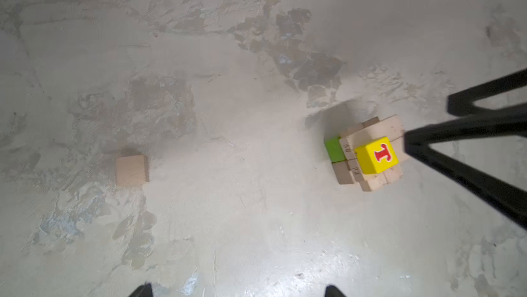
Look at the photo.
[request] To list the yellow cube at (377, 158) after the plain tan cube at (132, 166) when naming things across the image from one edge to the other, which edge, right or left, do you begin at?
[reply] Left.
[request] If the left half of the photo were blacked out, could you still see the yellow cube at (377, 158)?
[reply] Yes.
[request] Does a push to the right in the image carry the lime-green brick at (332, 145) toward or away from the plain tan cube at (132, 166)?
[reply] Away from.
